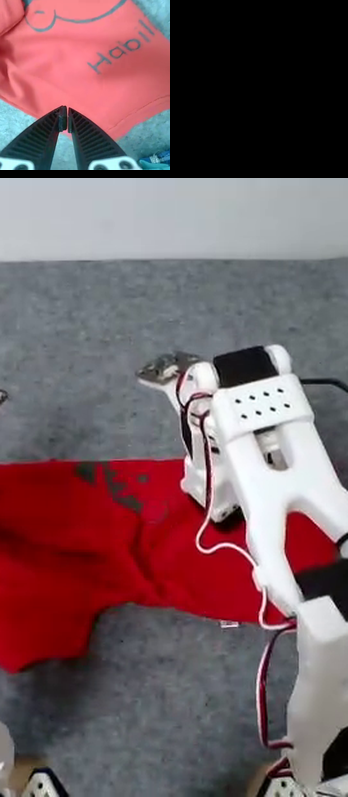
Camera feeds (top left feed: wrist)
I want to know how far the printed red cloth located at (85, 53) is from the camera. 0.151 meters
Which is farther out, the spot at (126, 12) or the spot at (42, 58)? The spot at (42, 58)
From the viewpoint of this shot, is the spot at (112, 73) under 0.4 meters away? Yes
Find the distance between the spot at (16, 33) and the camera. 0.141 meters
